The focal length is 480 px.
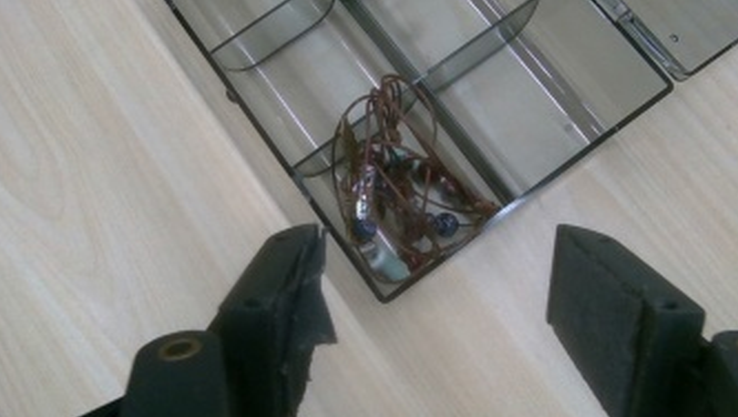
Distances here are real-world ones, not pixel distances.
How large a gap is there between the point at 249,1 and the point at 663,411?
223 millimetres

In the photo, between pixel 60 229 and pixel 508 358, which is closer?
pixel 508 358

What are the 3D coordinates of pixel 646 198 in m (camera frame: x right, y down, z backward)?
(0.116, -0.004, -0.195)

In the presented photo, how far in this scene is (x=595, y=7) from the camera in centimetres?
21.1

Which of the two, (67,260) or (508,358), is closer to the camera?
(508,358)

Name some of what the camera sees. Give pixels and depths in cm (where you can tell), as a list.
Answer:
- box (541, 103): 20.5 cm
- cord (400, 182)

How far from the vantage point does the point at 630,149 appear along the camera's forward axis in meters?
0.200

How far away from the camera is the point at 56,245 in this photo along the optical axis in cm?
21.2

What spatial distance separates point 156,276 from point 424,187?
0.119 metres

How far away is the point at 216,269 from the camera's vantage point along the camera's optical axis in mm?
204

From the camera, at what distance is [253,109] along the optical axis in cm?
21.6

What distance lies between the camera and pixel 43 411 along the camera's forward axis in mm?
199

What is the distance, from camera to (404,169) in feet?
0.624

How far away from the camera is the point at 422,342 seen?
0.192m

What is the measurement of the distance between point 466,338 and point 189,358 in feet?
0.475

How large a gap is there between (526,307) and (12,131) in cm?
23.9

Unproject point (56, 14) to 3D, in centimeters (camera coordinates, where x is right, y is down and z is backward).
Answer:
(-14.6, -9.1, -23.4)
